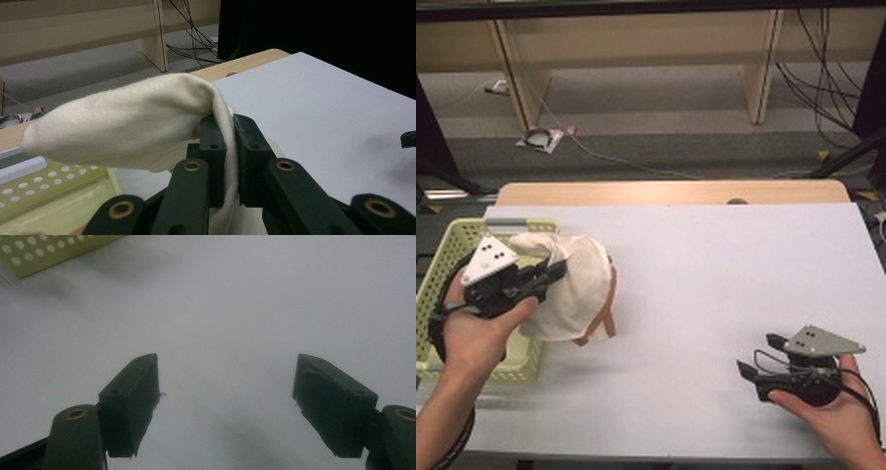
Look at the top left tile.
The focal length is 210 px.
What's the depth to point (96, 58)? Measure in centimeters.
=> The distance from the camera to point (96, 58) is 214.3 centimeters.
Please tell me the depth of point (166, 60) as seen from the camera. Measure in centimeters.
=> Relative to the camera, point (166, 60) sits at a depth of 186.0 centimeters.
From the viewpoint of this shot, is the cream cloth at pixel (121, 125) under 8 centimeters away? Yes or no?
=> No
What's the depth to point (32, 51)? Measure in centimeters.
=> In this image, the depth of point (32, 51) is roughly 130.7 centimeters.
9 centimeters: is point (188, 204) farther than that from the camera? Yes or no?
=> No
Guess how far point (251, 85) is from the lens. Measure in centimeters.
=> From the lens, point (251, 85) is about 50.3 centimeters away.
